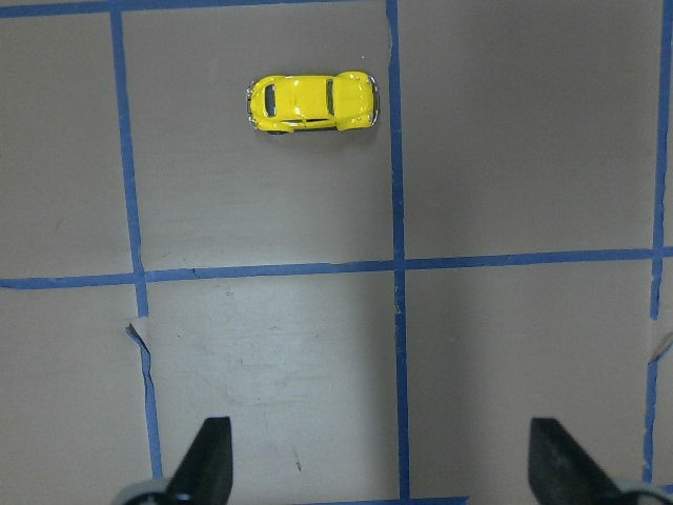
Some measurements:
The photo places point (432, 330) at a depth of 462 mm.
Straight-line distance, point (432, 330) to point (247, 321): 176 mm.
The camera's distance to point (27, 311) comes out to 457 mm.
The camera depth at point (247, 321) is 461 mm.
